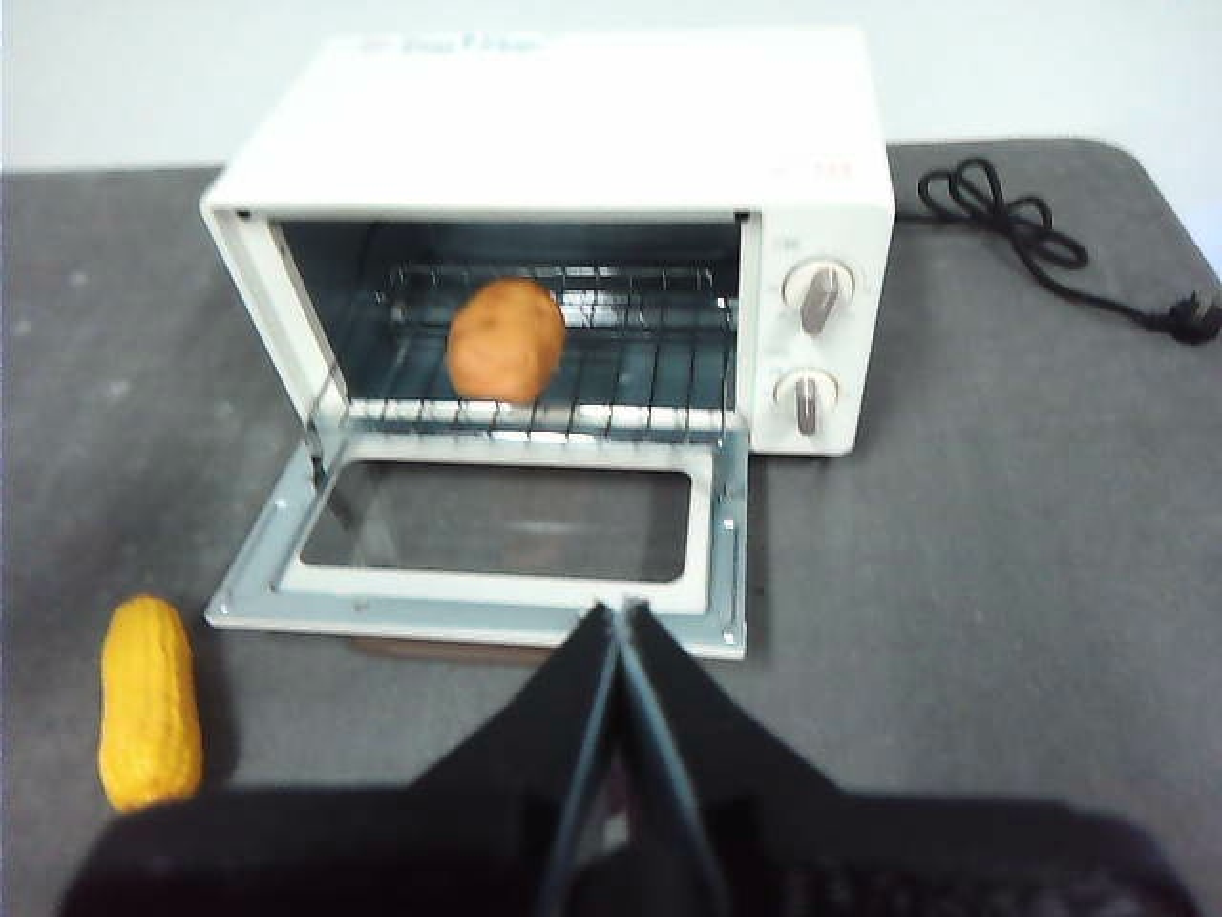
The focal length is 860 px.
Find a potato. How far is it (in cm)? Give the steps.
Position in the image: (506, 339)
Opposite edges: (500, 402), (512, 277)
Size in the image = sqrt((512 - 500)^2 + (402 - 277)^2) = 126 px
Real size: about 7.7 cm
Depth = focal length * real size / size in the image = 860 * 7.7 / 126 = 52.6 cm
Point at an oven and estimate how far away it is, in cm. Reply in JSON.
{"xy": [611, 115], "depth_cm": 49.2}
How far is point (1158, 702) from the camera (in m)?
0.447
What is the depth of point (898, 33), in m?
0.777
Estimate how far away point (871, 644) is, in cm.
48.0
